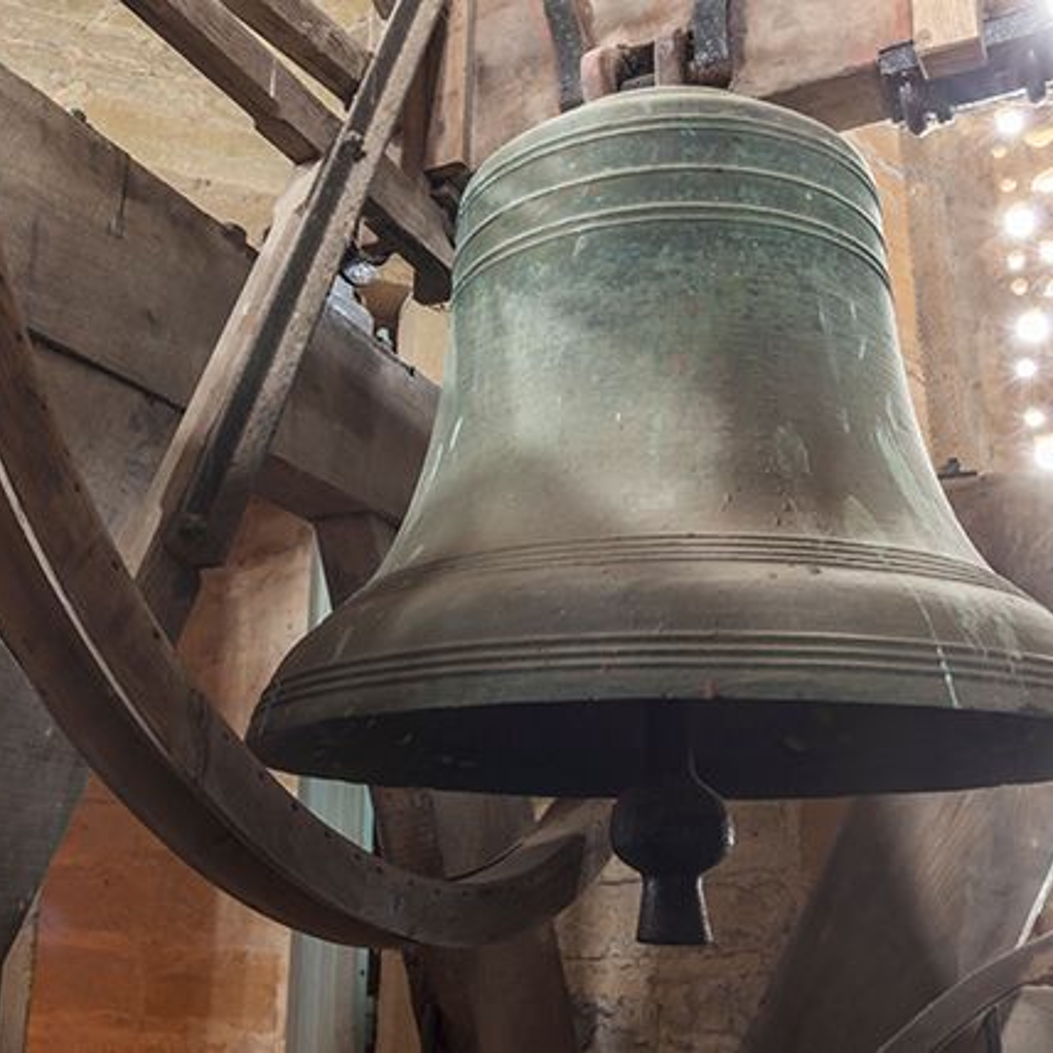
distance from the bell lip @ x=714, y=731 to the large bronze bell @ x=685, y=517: 2.2 ft
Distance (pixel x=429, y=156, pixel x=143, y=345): 2.3 ft
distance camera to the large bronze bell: 7.1 ft
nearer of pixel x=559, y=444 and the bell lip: pixel x=559, y=444
